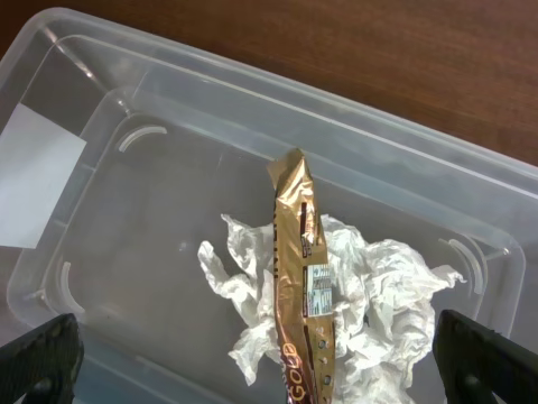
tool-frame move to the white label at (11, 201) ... 149 mm left, 22 mm down, 124 mm forward.
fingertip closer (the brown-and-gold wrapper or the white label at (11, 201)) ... The brown-and-gold wrapper.
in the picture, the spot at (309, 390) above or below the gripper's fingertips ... Below.
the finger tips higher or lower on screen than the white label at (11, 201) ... Lower.
